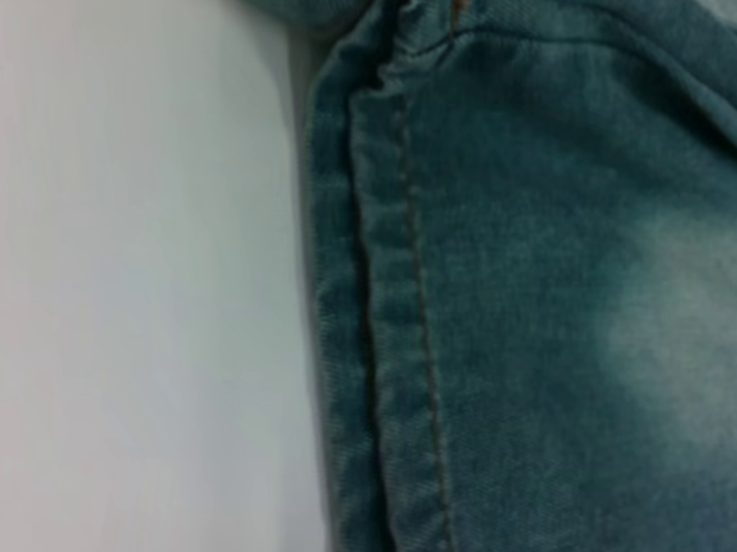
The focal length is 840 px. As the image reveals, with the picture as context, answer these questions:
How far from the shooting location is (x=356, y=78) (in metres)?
0.181

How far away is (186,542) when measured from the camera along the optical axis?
0.520 feet

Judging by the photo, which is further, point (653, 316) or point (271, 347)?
point (653, 316)

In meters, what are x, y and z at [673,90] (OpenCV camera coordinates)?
(0.083, -0.051, 0.234)

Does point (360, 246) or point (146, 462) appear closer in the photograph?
point (146, 462)

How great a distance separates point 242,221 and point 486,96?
0.227 ft

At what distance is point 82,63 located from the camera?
0.155 metres

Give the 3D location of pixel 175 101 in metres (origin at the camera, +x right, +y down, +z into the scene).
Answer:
(-0.038, -0.034, 0.166)

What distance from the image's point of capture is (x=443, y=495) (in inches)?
7.70

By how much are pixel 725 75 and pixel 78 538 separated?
8.24 inches

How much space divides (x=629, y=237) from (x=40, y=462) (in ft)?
0.563

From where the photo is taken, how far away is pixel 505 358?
0.212 metres

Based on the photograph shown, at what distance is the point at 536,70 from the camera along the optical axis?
0.204m

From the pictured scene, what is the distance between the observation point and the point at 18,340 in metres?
0.143

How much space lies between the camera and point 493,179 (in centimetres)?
21.1

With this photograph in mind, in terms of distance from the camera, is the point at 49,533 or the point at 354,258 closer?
the point at 49,533

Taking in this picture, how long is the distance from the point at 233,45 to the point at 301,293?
0.178 ft

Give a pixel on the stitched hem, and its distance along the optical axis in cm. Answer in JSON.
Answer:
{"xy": [403, 341], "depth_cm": 19.3}
